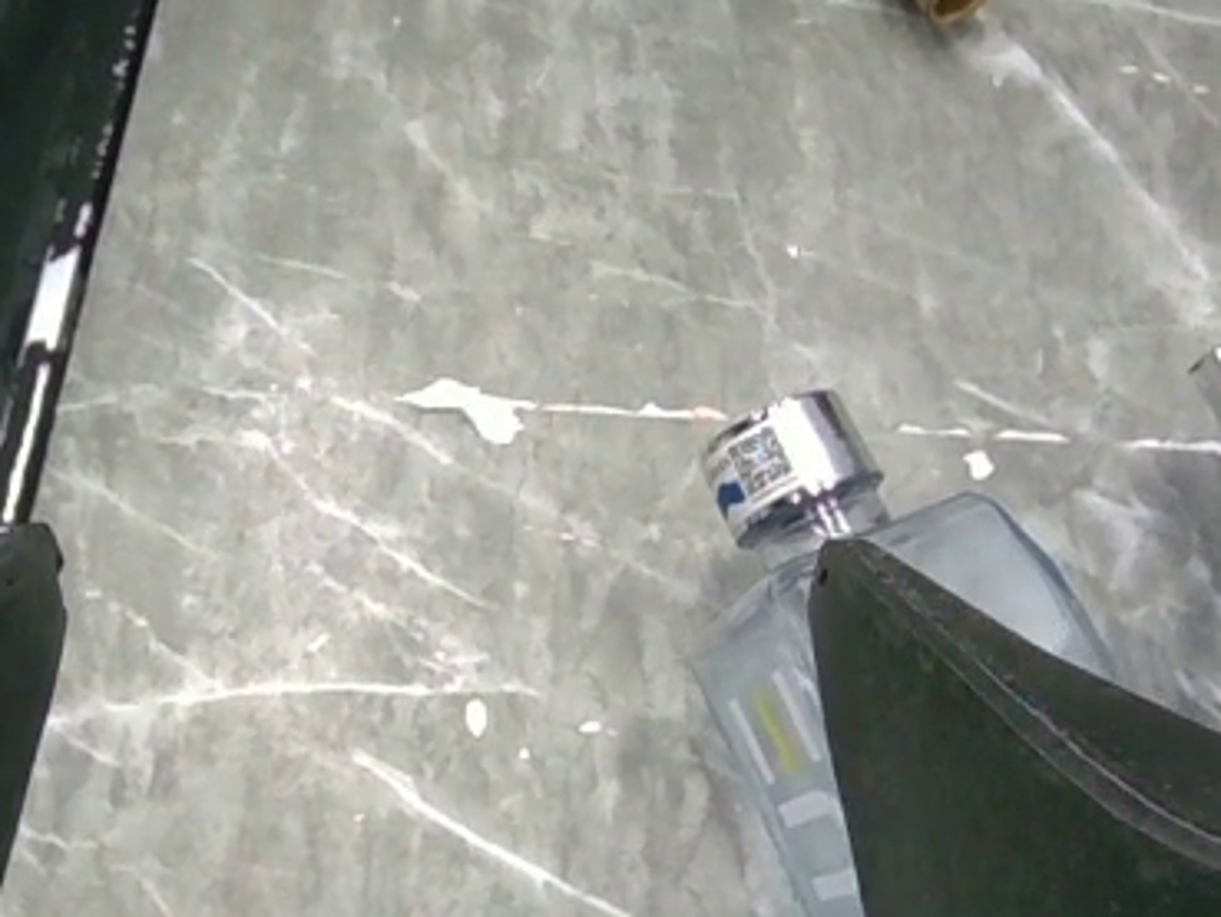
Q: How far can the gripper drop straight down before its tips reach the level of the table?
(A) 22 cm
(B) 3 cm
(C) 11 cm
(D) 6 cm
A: A
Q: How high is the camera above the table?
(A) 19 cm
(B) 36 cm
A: B
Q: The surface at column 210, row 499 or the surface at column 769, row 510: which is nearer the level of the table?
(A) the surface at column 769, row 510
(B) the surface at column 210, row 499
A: B
